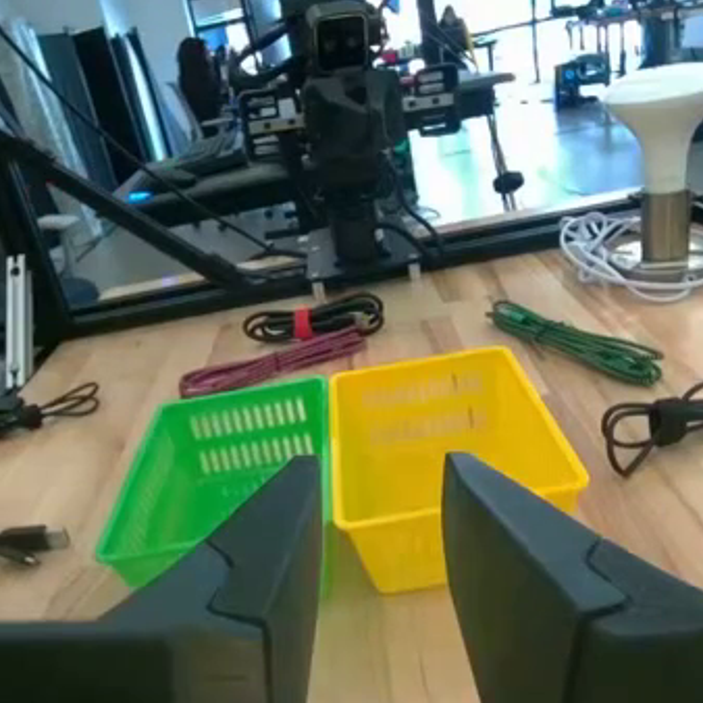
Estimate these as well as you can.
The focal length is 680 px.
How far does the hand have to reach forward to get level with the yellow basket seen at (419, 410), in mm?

297 mm

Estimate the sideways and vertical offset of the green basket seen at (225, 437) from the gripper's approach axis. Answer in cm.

7.5 cm left and 14.2 cm down

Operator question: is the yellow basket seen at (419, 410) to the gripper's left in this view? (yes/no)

no

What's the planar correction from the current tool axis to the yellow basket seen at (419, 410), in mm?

50 mm right and 121 mm down

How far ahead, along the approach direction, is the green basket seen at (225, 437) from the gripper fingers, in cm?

30.1 cm

